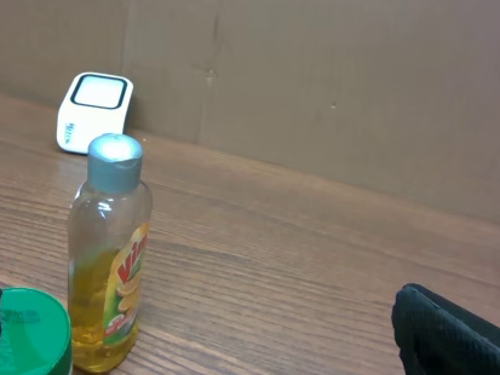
Question: Were the photo reflected across its horizontal midline, where would the yellow bottle at (114, 200) end up, left or right?
Answer: left

Question: If the items were numbered upward starting from the bottom of the picture, which of the white barcode scanner at (97, 98) or the yellow bottle at (114, 200) gets the larger number?
Answer: the white barcode scanner

Question: Suppose a robot must pull the white barcode scanner at (97, 98), not push it, so it ends up further off-centre in the image. Which side of the white barcode scanner at (97, 98) should the gripper hold, right or left?
Answer: left

Question: Suppose the right side of the image were blacked out. Would the yellow bottle at (114, 200) be hidden?
Answer: no

